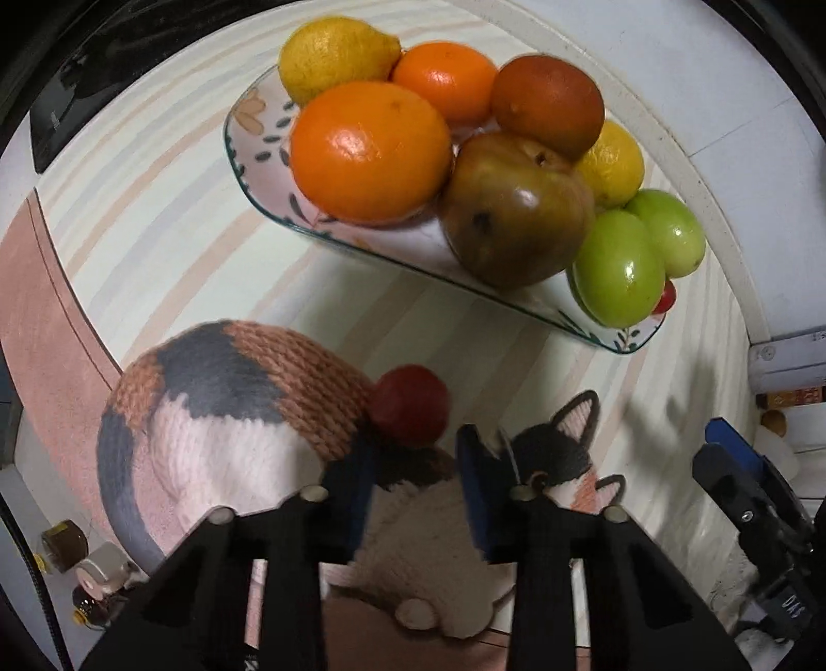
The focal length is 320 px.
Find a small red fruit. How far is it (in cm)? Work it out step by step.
Pixel: (408, 412)
Opposite edges: (373, 385), (448, 424)
Size in pixels = sqrt((448 - 373)**2 + (424 - 385)**2) = 85 px
Actual size ~ 3.2 cm
Distance = focal length * actual size / size in pixels = 320 * 3.2 / 85 = 12.0 cm
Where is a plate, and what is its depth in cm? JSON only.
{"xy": [243, 123], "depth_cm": 10.3}
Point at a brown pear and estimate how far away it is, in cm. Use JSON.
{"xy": [515, 212], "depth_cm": 8.9}
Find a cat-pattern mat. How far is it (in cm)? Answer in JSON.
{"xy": [221, 413], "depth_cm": 11.3}
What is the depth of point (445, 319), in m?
0.145
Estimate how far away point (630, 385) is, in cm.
17.6
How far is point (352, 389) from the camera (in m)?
0.129
